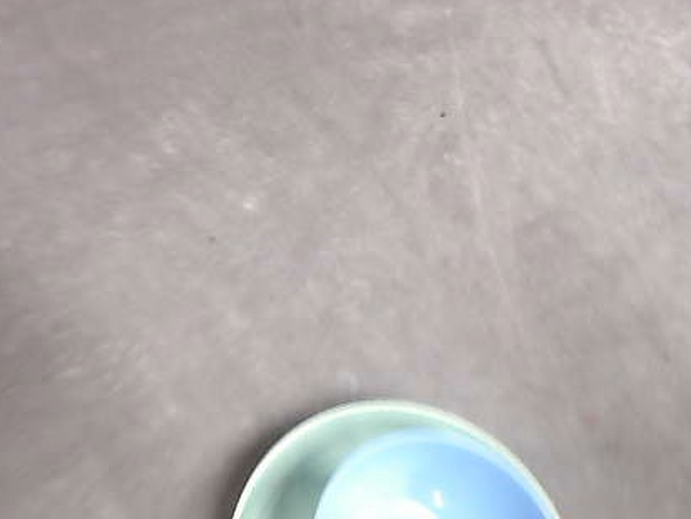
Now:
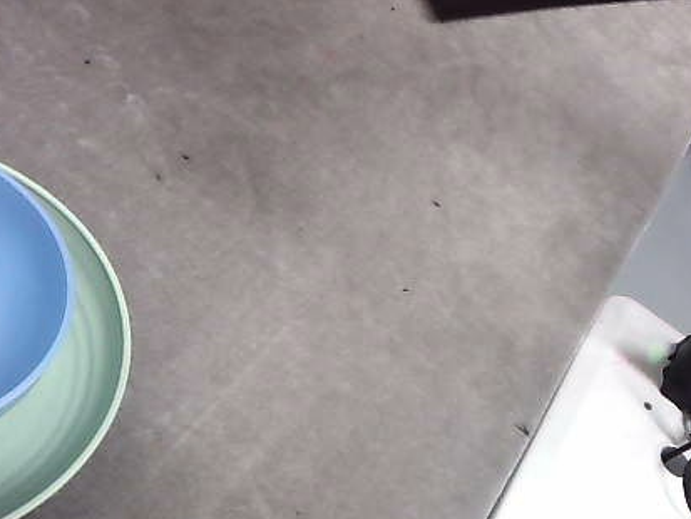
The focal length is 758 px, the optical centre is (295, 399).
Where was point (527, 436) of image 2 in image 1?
out of view
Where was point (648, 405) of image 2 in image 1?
out of view
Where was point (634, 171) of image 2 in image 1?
out of view
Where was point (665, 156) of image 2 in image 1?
out of view
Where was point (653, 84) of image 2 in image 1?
out of view
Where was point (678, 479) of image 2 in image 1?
out of view
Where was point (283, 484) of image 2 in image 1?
out of view
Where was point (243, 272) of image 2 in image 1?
out of view
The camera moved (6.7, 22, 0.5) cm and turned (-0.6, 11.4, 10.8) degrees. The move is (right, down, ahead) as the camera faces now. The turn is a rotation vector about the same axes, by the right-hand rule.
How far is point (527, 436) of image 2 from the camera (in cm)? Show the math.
In image 1: out of view, so can't triangulate
Estimated depth ≈ 43.2 cm
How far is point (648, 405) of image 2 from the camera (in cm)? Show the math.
In image 1: out of view, so can't triangulate
Estimated depth ≈ 47.5 cm
